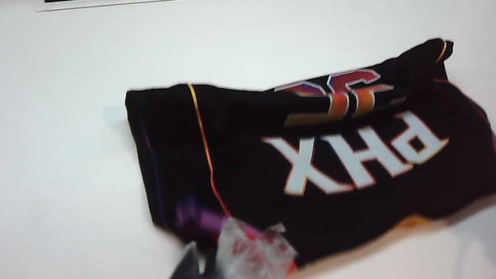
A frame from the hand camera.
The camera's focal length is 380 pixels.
The left-right offset of the jersey with respect to the end effector is 4.6 inches to the right.
Relative to the camera, the jersey sits at a depth of 16.5 inches.
